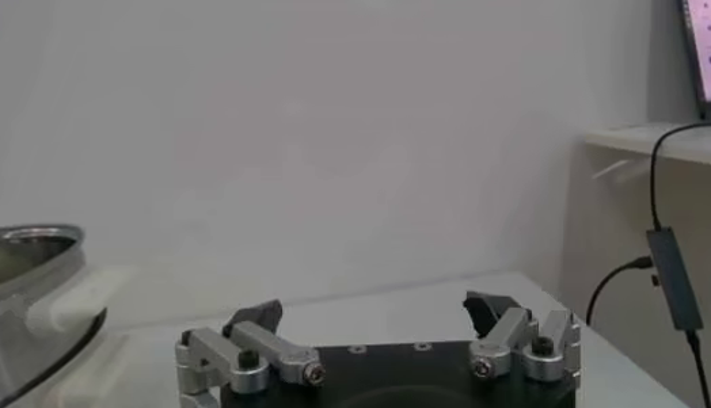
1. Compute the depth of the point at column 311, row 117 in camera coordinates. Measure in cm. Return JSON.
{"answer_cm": 65.4}
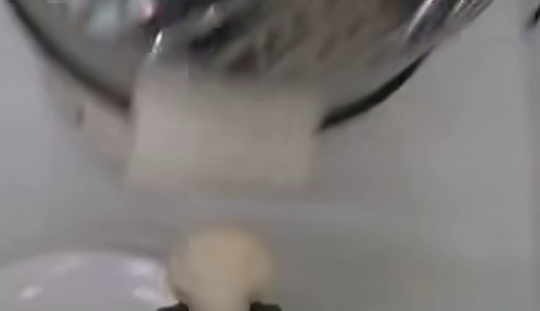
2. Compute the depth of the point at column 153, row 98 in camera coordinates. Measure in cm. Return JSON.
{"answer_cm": 22.6}
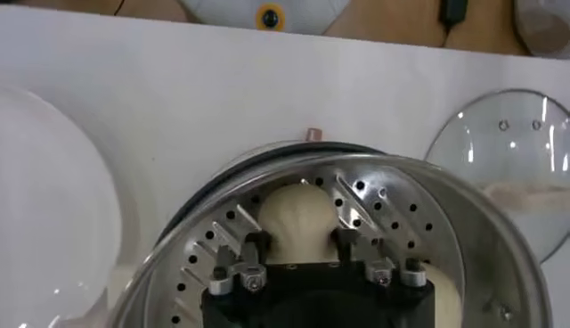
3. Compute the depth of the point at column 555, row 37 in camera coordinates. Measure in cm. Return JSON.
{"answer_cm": 107.8}
